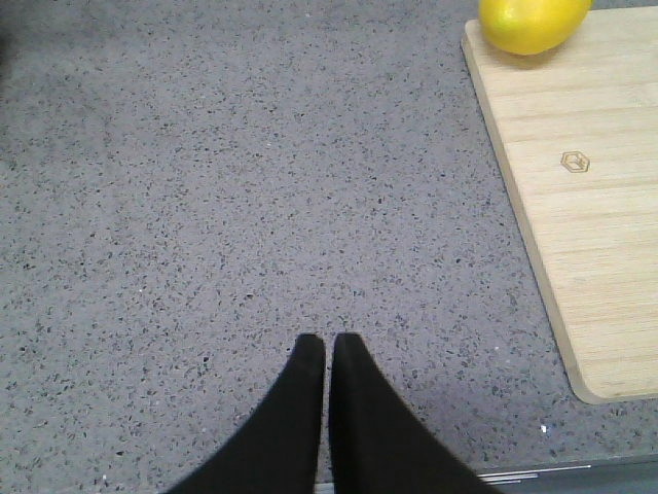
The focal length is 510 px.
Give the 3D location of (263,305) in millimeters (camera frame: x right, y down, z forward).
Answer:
(-38, 46, 293)

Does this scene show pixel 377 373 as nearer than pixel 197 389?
Yes

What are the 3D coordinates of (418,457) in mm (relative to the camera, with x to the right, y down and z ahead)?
(12, 31, 68)

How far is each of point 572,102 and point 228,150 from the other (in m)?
0.233

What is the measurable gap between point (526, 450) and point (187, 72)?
1.096 feet

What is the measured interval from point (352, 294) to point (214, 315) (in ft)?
0.263

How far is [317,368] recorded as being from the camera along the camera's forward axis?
0.310 ft

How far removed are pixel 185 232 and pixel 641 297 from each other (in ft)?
0.860

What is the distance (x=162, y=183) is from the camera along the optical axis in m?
0.337

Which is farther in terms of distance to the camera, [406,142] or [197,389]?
[406,142]

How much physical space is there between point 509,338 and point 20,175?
0.326 m

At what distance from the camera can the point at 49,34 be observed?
16.15 inches

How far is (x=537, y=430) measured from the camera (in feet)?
0.844

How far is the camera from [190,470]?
25.1cm

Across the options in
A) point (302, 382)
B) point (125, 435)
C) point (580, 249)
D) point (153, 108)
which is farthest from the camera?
point (153, 108)

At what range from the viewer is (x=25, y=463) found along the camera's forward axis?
0.835ft

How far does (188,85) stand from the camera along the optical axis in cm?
38.0

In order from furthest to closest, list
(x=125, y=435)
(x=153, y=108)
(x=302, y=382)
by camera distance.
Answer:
(x=153, y=108) → (x=125, y=435) → (x=302, y=382)

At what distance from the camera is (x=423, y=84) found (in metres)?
0.376

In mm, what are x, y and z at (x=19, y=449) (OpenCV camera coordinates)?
(-157, 113, 258)

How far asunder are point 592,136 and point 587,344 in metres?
0.140

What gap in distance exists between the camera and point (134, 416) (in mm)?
265

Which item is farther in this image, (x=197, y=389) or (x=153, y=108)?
(x=153, y=108)
